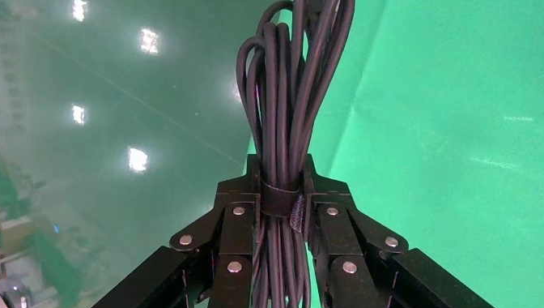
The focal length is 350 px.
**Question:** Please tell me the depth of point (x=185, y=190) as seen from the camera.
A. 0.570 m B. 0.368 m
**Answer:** A

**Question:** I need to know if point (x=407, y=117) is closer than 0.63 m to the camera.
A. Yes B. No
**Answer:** A

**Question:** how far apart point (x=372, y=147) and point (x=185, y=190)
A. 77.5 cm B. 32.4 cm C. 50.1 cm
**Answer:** B

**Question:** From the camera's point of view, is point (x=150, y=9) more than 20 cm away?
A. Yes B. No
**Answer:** A

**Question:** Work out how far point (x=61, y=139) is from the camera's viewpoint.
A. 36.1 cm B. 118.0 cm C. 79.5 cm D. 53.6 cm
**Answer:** C

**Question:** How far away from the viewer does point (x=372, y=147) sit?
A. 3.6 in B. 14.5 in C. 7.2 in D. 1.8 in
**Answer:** B

